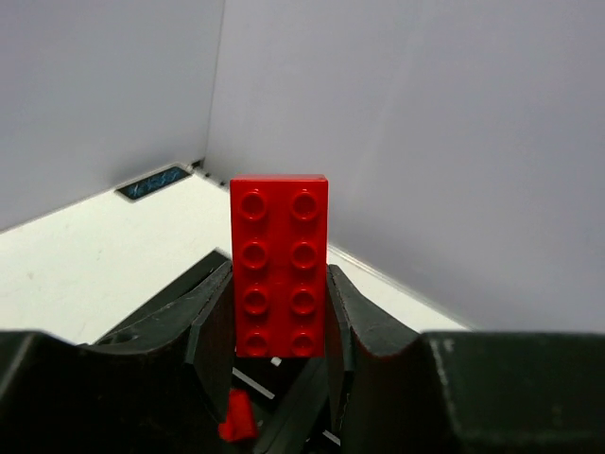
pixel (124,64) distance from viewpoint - 390 mm
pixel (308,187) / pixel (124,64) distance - 366 mm
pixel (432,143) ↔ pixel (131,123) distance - 350 mm
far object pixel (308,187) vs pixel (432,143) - Pixel (432,143)
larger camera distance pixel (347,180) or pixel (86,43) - Pixel (347,180)
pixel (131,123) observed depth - 437 mm
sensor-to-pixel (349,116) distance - 451 mm
